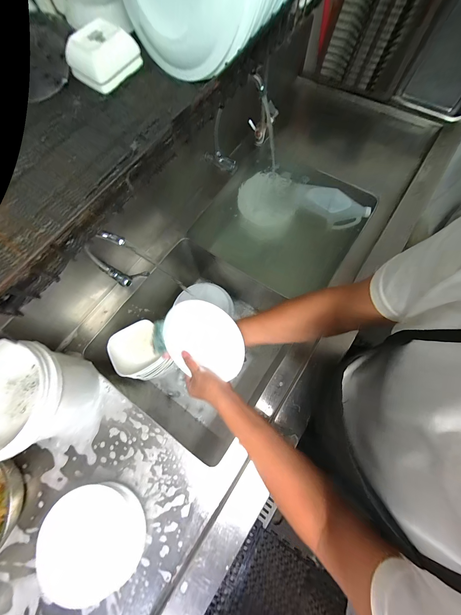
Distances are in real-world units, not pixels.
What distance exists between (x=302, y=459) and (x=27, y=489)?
656 mm

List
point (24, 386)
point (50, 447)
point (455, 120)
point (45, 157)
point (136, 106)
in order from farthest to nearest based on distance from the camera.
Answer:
point (455, 120)
point (50, 447)
point (24, 386)
point (136, 106)
point (45, 157)

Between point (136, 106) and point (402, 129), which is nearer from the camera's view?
point (136, 106)

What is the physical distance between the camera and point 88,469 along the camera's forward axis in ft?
1.790

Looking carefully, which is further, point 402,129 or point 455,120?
point 402,129

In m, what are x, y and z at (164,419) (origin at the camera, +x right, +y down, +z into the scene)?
(-0.247, 0.415, 0.824)

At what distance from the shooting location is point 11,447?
0.411 m

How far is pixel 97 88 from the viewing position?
289 millimetres

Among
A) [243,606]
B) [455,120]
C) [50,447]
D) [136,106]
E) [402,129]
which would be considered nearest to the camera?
[136,106]

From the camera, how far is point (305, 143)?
99.7 centimetres

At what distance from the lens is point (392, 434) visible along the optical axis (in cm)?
23.8

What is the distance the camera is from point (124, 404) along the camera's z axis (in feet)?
1.918

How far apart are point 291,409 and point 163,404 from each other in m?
0.519

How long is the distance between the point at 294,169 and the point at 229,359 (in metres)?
0.720

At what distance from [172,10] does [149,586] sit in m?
0.968

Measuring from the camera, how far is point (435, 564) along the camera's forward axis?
0.551 feet

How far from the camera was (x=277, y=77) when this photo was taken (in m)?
0.639

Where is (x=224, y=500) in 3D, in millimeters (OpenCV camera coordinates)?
(-14, 442, 509)

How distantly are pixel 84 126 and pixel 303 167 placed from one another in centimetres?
70.4

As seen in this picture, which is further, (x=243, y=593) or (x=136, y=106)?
(x=243, y=593)

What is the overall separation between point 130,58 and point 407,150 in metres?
1.139

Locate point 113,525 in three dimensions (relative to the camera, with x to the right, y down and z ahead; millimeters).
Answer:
(-253, 473, 482)

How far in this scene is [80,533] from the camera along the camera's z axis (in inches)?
18.02
